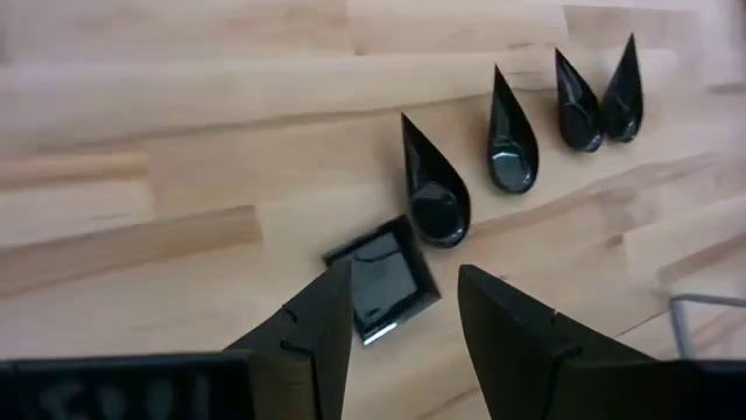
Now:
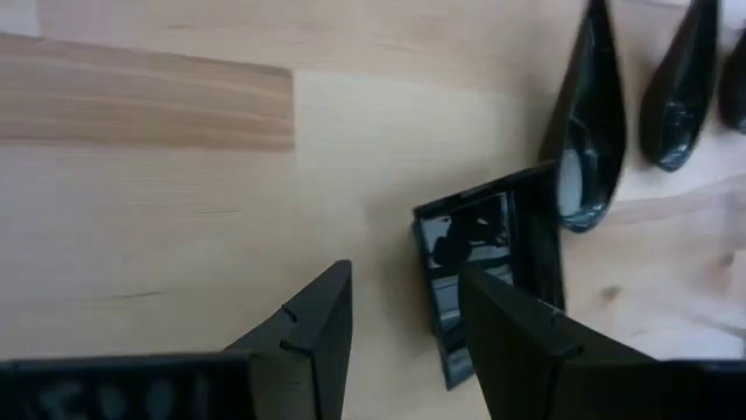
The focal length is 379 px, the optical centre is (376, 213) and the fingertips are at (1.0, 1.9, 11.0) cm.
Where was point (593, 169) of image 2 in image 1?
[455, 205]
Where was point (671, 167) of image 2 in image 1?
[521, 190]
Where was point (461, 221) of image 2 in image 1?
[363, 253]
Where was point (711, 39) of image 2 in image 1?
[516, 104]
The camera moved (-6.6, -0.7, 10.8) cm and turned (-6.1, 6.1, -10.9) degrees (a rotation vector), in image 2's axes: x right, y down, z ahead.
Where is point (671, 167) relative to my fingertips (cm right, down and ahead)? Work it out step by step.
Match in image 1: (521, 190)
Lens distortion: small
With the camera's turn undone = (521, 190) rotated by (6.1, -6.1, 10.9) degrees = (483, 174)
Disparity in x = 483 - 671 = -188 px
Pixels from centre = 483 - 376 = 107 px
Depth = (focal length * move right - pixels from centre * move ahead) / disparity = (379 * (-6.6) - 107 * 10.8) / (-188) = (-2501.4 - 1155.6) / (-188) = -3657 / (-188) = 19.5 cm
Right of the camera: about 15.4 cm
Down from the camera: about -2.4 cm
Offset = (right, down, depth) - fingertips = (15.4, -2.4, 19.5) - (1.0, 1.9, 11.0) = (14.4, -4.3, 8.5) cm
Would closing now pinch that exact spot? no
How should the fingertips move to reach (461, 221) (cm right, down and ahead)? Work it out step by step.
Match in image 1: (363, 253)
Lens distortion: small
With the camera's turn undone = (363, 253) rotated by (6.1, -6.1, 10.9) degrees = (319, 206)
Disparity in x = 319 - 461 = -142 px
Pixels from centre = 319 - 376 = -57 px
Depth = (focal length * move right - pixels from centre * move ahead) / disparity = (379 * (-6.6) - (-57) * 10.8) / (-142) = (-2501.4 - (-615.6)) / (-142) = -1885.8 / (-142) = 13.3 cm
Right of the camera = (x - centre x) * depth / focal length = (461 - 376) * 13.3 / 379 = 3.0 cm
Down from the camera = (y - centre y) * depth / focal length = (221 - 213) * 13.3 / 379 = 0.3 cm
Offset = (right, down, depth) - fingertips = (3.0, 0.3, 13.3) - (1.0, 1.9, 11.0) = (2.0, -1.6, 2.3) cm
Would closing now pinch that exact spot? no
